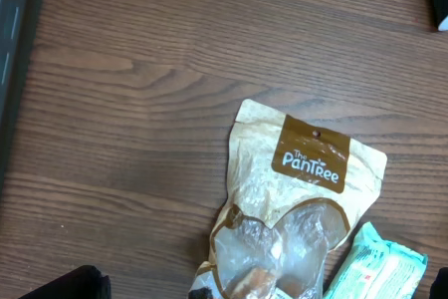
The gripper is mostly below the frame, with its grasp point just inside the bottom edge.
(1) Give the lateral move that would center the gripper on the tan Pantree snack bag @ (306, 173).
A) left by 4.1 centimetres
B) right by 4.1 centimetres
Solution: B) right by 4.1 centimetres
(2) What's the distance between the gripper's fingertips and the teal packet @ (374, 283)?
A) 48.8 centimetres
B) 195.1 centimetres
C) 97.6 centimetres
D) 24.4 centimetres
Solution: D) 24.4 centimetres
(3) After going 12 centimetres forward, am I still short of the tan Pantree snack bag?
A) Yes
B) No
Solution: A) Yes
